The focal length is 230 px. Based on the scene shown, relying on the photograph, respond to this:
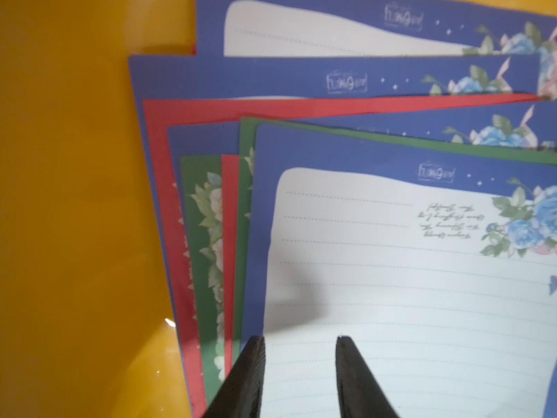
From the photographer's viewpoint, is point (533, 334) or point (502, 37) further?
point (533, 334)

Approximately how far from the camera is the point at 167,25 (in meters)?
0.085

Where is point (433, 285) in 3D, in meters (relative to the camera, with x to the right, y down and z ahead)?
(0.074, 0.034, 0.105)

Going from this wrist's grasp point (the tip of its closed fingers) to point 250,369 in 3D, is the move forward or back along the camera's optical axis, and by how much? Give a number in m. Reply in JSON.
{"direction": "back", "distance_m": 0.020}

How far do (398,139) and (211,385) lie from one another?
134mm

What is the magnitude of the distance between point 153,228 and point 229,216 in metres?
0.031

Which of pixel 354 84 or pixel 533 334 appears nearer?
pixel 354 84

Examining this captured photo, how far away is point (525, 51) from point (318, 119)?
8.9cm

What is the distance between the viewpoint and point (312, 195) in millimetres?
97

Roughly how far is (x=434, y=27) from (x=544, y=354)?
167 mm

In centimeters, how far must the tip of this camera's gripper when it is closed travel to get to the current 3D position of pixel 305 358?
2.7

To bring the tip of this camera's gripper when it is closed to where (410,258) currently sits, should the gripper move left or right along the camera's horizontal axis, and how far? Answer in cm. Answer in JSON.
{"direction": "right", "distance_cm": 5.3}

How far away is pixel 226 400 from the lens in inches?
2.47

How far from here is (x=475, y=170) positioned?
0.309ft

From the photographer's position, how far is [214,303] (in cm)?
10.7

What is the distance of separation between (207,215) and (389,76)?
0.088 m

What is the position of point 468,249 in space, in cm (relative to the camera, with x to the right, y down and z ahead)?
(8.9, 1.8, 10.2)

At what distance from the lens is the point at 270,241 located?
0.335 ft

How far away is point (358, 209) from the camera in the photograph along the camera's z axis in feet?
0.320

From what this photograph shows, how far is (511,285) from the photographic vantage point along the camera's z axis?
0.106 meters

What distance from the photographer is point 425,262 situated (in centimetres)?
10.3

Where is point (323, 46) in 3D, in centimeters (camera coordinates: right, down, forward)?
(1.6, -5.5, 8.4)

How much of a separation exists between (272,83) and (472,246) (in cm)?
11.1

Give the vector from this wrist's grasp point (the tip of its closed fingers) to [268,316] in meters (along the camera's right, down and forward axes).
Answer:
(-0.013, -0.005, 0.015)
